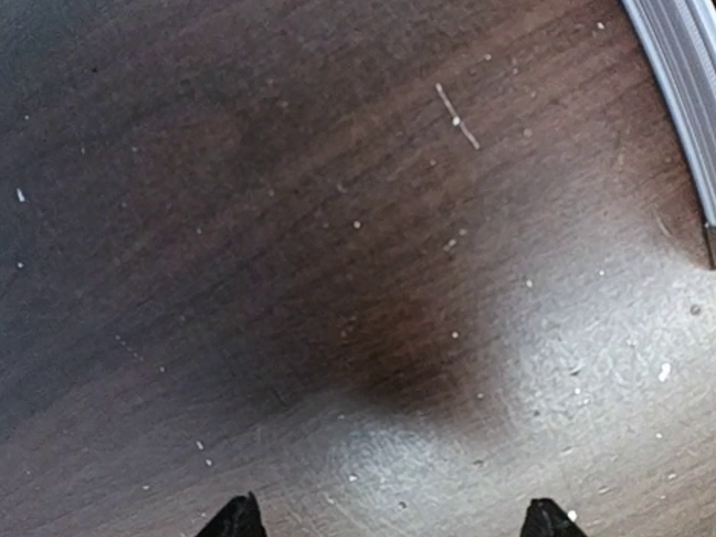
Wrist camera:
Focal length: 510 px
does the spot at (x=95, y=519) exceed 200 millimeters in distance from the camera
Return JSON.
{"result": false}

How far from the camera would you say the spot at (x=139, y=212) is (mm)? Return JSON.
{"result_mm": 132}

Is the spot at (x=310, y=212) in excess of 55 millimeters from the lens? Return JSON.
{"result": true}

